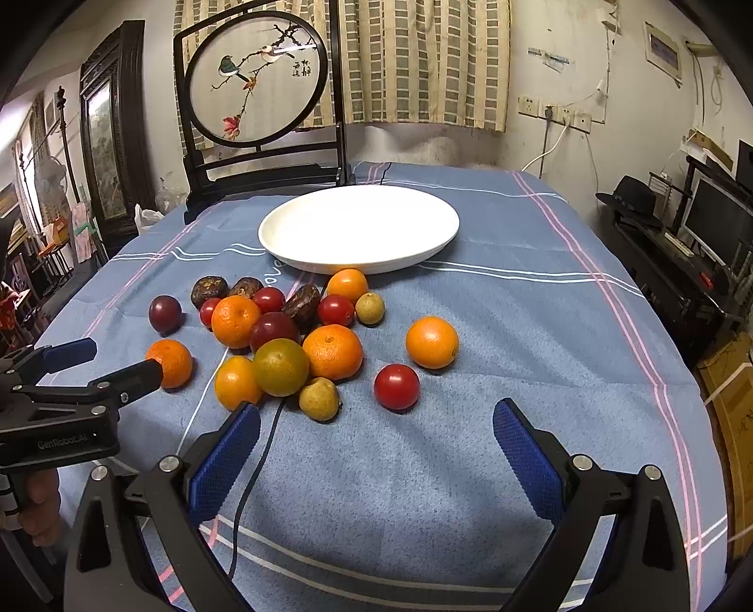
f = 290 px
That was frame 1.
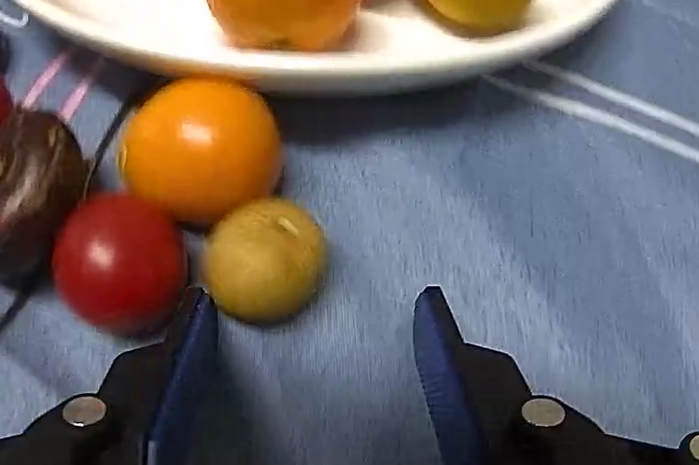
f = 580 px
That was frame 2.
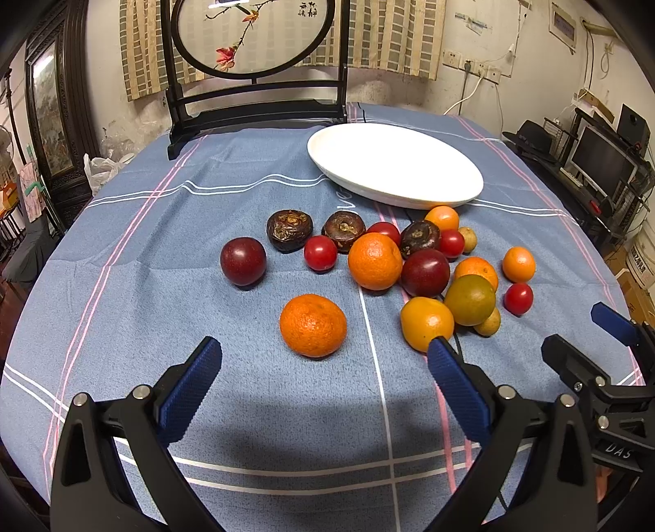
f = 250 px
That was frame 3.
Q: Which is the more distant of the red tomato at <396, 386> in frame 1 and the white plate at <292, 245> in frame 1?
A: white plate
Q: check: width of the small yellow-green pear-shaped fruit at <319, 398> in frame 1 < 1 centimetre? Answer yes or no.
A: no
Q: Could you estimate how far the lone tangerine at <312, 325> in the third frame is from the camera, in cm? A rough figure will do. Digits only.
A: 15
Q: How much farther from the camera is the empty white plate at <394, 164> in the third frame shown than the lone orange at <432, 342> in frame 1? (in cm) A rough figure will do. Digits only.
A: 15
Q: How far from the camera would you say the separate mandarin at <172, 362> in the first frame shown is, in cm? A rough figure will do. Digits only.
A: 19
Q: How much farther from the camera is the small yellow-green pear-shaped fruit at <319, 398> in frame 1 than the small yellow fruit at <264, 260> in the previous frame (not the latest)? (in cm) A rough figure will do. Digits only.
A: 6
